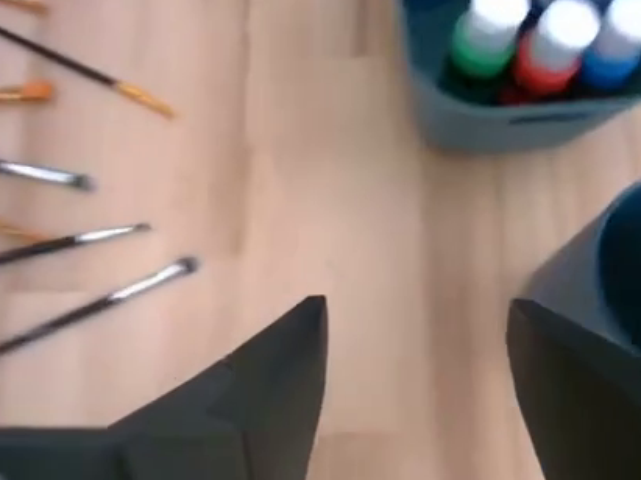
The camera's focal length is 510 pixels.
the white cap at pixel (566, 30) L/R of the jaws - right
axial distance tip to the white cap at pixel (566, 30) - 16.4 centimeters
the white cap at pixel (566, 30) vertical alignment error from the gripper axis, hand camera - 7.6 centimeters up
